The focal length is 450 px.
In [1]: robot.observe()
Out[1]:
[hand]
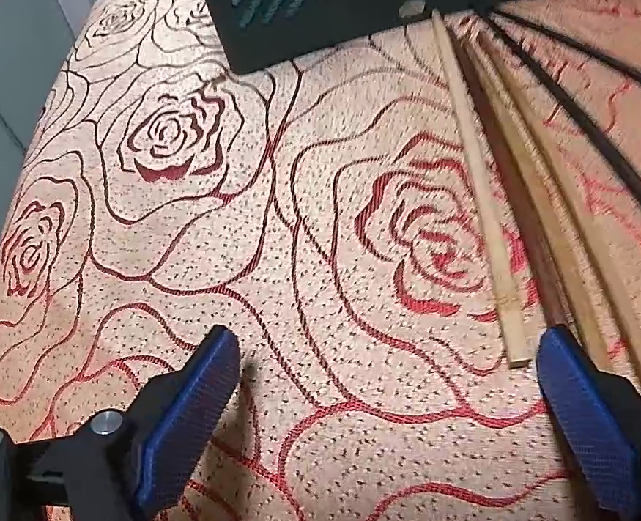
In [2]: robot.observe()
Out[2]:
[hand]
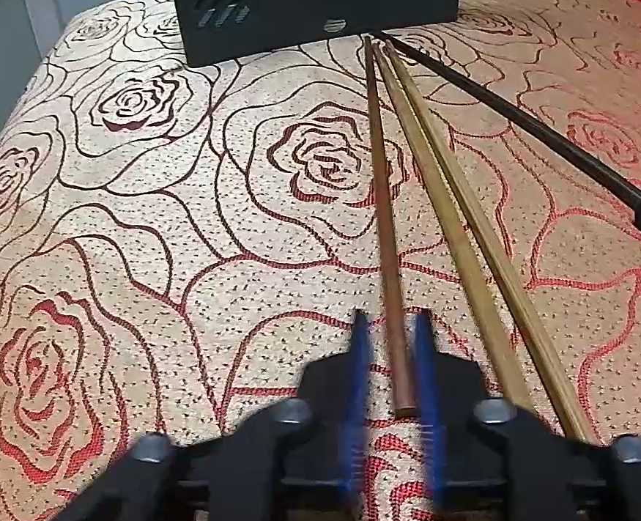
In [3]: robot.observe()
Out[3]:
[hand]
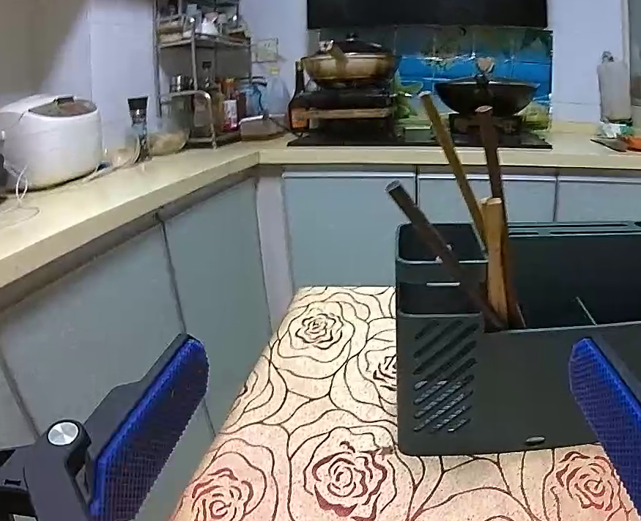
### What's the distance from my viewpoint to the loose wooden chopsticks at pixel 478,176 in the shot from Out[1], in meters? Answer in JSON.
{"estimate_m": 0.154}

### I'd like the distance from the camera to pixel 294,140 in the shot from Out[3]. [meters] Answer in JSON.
{"estimate_m": 1.331}

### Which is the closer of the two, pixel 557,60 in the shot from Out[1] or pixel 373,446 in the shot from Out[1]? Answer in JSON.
{"estimate": "pixel 373,446 in the shot from Out[1]"}

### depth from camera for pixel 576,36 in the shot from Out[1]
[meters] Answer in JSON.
{"estimate_m": 0.192}

